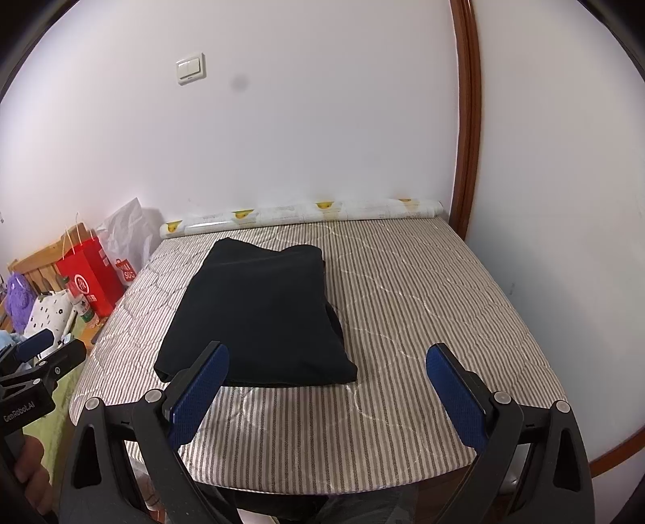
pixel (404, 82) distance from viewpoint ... 495mm
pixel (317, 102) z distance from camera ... 525mm
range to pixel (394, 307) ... 432mm
